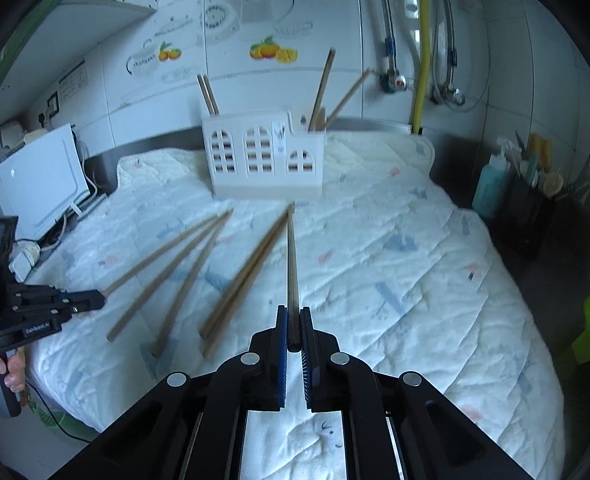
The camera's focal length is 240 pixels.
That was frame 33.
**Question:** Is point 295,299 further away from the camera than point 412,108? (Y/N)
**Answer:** N

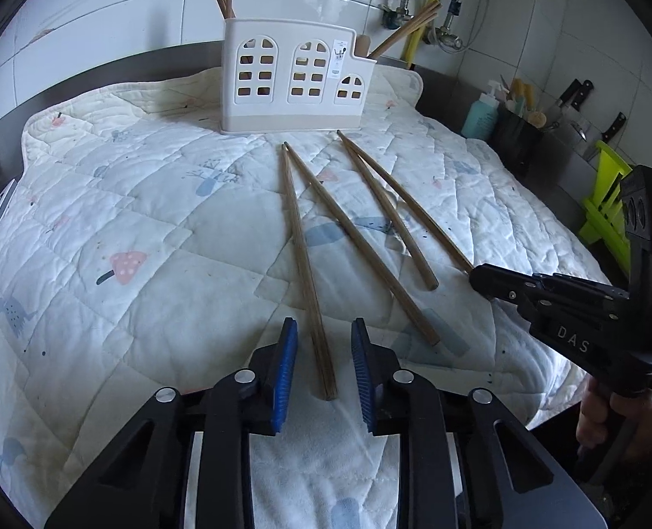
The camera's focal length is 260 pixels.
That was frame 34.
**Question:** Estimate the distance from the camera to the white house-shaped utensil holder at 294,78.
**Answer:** Roughly 245 millimeters

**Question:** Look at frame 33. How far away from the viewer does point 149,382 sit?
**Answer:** Roughly 135 millimeters

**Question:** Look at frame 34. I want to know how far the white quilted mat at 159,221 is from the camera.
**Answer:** Roughly 159 millimeters

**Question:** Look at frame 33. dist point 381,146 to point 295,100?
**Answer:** Roughly 204 millimeters

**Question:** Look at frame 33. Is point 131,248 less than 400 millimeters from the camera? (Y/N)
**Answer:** Y

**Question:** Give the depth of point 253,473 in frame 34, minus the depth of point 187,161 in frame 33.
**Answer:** -402 millimeters

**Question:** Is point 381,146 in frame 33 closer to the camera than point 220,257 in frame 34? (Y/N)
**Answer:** N

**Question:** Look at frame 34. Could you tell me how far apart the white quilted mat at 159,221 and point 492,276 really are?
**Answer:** Roughly 234 millimeters

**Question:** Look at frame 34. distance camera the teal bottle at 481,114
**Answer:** Roughly 432 millimeters

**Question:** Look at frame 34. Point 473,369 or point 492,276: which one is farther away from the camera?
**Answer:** Point 492,276

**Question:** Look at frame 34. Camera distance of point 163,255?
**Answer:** Roughly 142 millimeters

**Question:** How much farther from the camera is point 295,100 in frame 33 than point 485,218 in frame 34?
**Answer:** 201 millimeters

